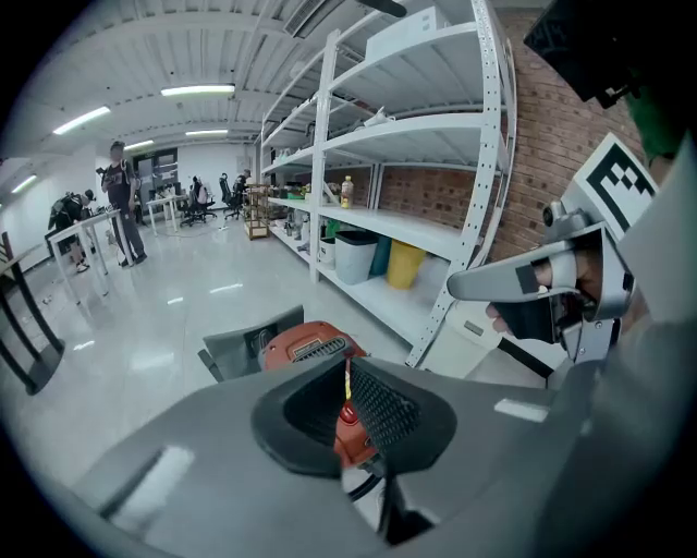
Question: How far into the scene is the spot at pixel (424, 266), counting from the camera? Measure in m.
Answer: 1.210 metres

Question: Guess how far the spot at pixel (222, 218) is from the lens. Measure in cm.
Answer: 376.2 centimetres

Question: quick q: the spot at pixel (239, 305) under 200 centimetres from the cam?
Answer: yes

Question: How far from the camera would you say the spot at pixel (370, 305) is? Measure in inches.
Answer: 34.2 inches

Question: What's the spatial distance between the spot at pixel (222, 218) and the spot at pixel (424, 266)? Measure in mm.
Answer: 4960 millimetres

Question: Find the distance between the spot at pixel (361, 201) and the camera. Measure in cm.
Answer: 159.5 centimetres

